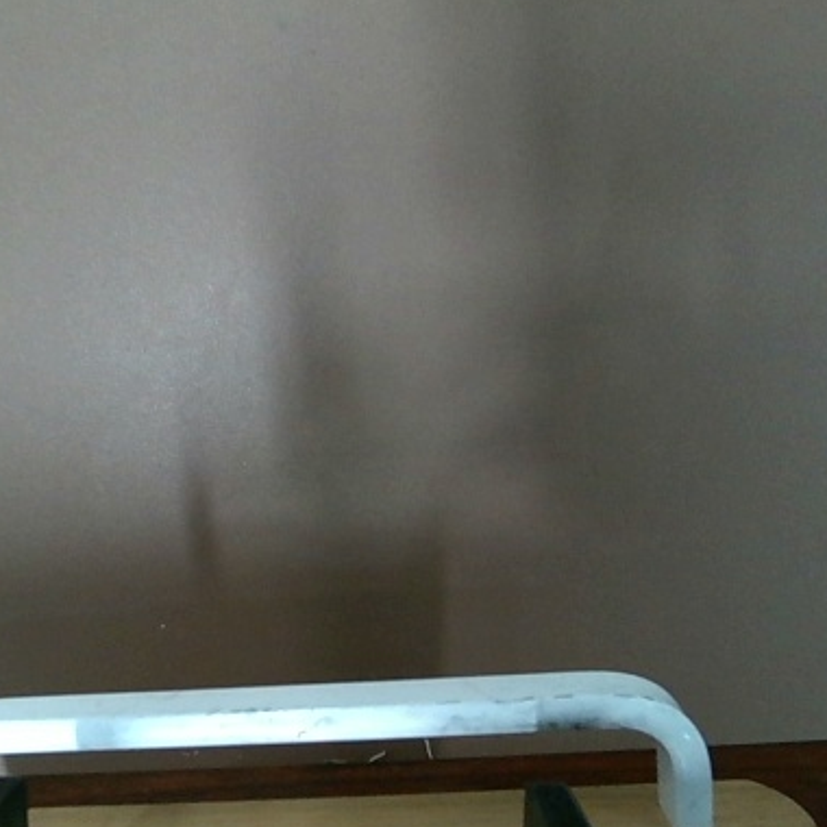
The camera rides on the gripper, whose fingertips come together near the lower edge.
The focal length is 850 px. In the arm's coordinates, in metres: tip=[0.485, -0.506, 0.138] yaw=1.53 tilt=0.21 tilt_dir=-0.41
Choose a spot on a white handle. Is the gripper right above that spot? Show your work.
White handle: pixel (301, 717)
Where the gripper would land: (333, 542)
Error right in the picture ≈ 0.004 m
Error up in the picture ≈ 0.015 m, ignoring height (the point only appears below the landing spot because of the viewpoint)
Picture right, in the arm's axes = (cos(yaw), sin(yaw)) = (cos(1.53), sin(1.53)) = (0.041, 0.999)
Picture up, in the arm's axes = (-sin(yaw), cos(yaw)) = (-0.999, 0.041)
Move = error right × picture right + error up × picture up = 0.004 × (0.041, 0.999) + 0.015 × (-0.999, 0.041) = (-0.015, 0.005) m
Target = tip + move = (0.485, -0.506) + (-0.015, 0.005) = (0.470, -0.501) m
Length of the move = √((-0.015)² + 0.005²) = 0.016 m
Lined up (within 0.02 m)? 0.016 < 0.02, so yes
